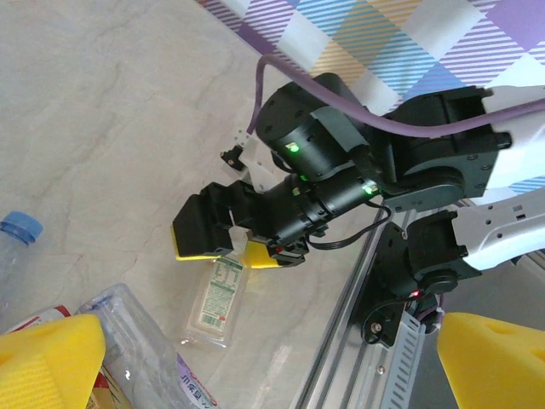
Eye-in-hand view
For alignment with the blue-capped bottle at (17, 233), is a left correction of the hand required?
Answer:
Yes
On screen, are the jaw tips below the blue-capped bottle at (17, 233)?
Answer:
Yes
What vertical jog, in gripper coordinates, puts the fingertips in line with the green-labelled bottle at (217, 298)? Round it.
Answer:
16 cm down
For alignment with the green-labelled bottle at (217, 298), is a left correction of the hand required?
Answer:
Yes
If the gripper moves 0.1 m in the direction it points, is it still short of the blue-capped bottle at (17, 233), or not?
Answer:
Yes
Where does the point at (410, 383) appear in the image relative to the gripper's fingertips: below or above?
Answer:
Below
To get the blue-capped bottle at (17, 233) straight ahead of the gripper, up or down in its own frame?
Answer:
Down
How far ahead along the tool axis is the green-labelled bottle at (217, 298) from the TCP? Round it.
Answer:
19 cm
